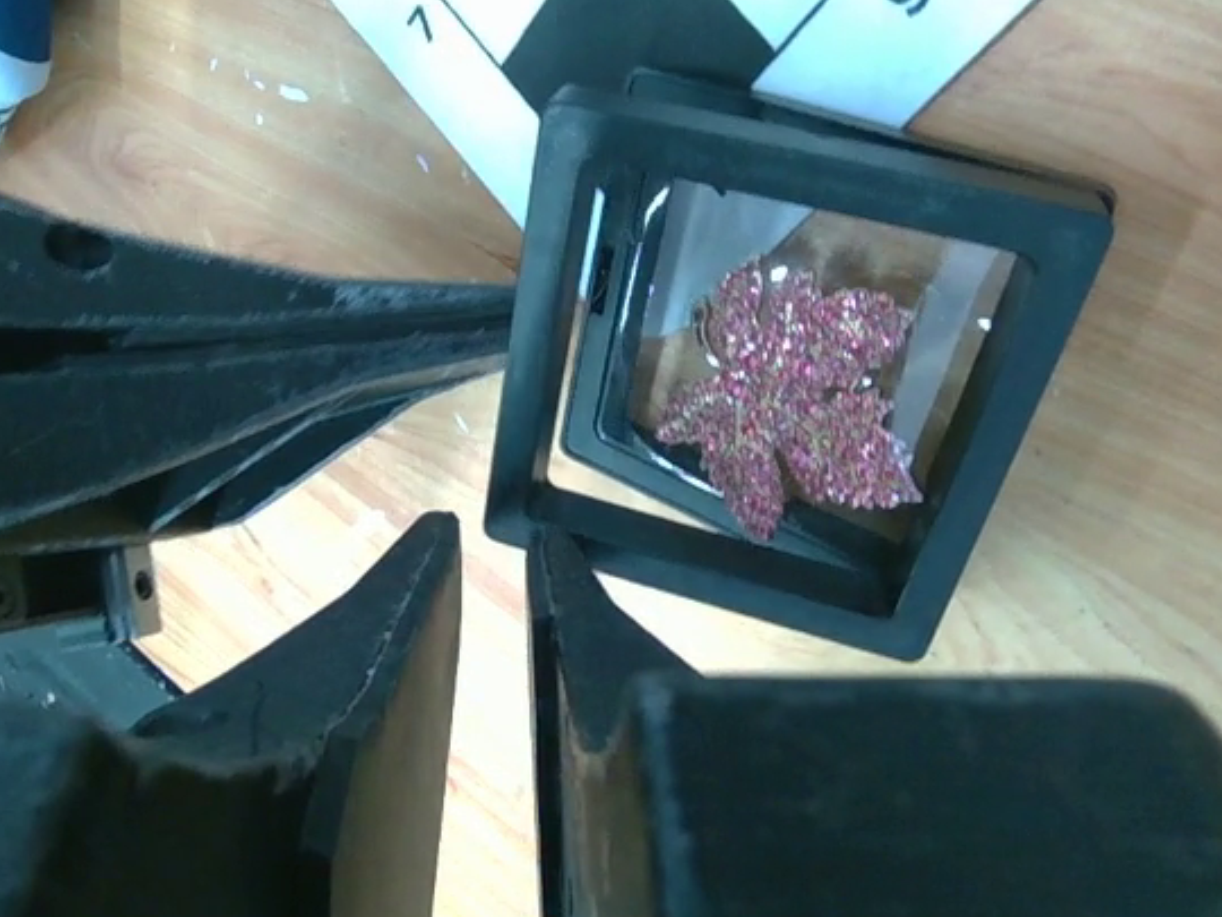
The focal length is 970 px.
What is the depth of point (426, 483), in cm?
22.2
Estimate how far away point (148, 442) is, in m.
0.14
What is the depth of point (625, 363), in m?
0.17
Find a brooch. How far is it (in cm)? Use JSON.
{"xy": [784, 392], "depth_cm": 14.6}
